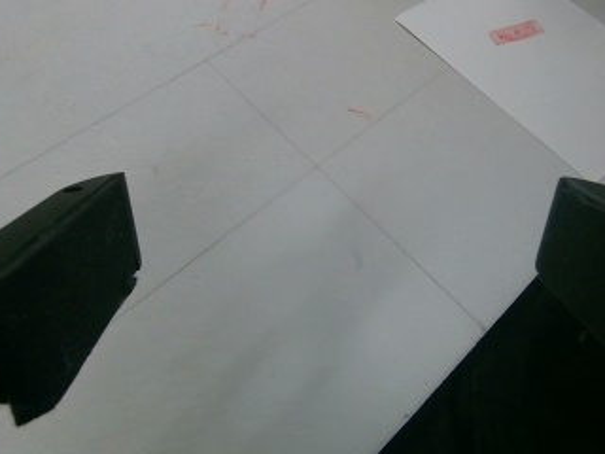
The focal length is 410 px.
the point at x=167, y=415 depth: 155mm
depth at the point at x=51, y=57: 226mm
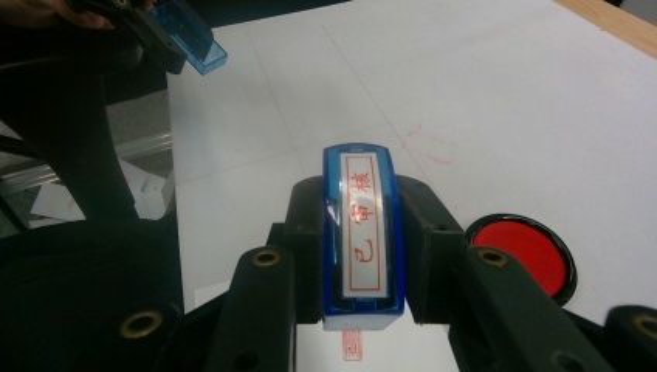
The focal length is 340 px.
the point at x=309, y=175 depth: 285mm
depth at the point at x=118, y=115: 1352mm
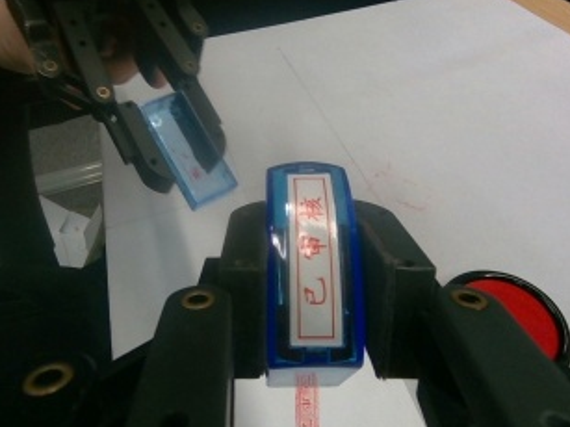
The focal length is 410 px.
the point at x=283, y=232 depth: 88mm
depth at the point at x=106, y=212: 305mm
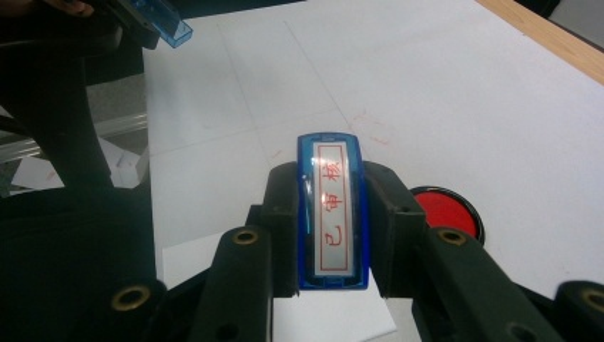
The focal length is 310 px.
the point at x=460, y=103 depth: 339mm
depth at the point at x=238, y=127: 321mm
